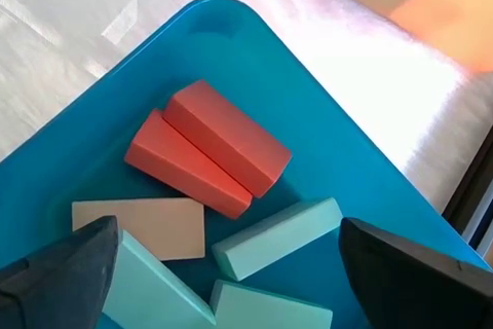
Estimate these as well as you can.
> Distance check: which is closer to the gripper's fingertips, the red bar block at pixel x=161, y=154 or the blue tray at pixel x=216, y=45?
the red bar block
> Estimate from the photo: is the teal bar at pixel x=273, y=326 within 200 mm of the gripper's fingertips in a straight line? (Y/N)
Y
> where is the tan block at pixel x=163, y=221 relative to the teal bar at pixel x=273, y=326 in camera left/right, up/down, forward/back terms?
left: 53 mm, up: 52 mm, back: 7 mm
